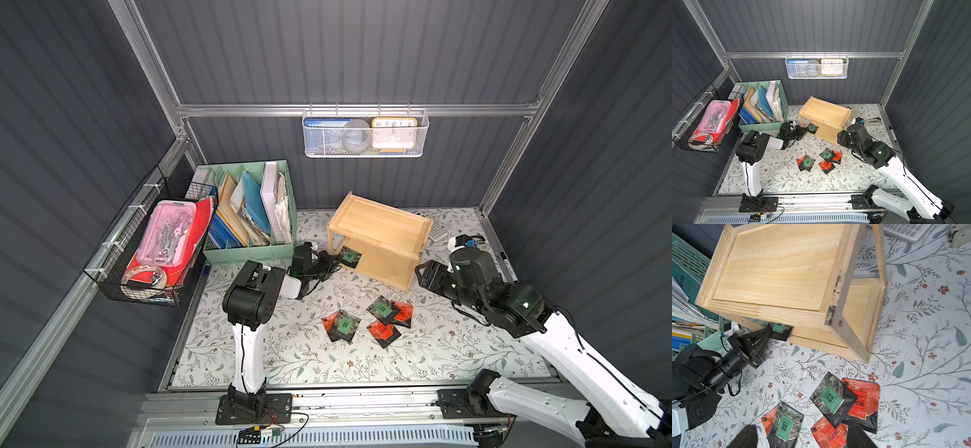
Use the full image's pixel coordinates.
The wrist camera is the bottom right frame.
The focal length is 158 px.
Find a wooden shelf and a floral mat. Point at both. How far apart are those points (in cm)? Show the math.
Wooden shelf: pixel (779, 266), depth: about 24.2 cm
Floral mat: pixel (951, 351), depth: about 28.1 cm
Difference in the image plane: about 32.4 cm
Depth difference = 28.1 - 24.2 = 3.9 cm
Distance = sqrt(difference in the image plane^2 + depth difference^2) = sqrt(32.4^2 + 3.9^2) = 32.6 cm
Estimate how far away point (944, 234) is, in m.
0.33
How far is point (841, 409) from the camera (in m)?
0.34
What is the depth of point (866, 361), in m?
0.33
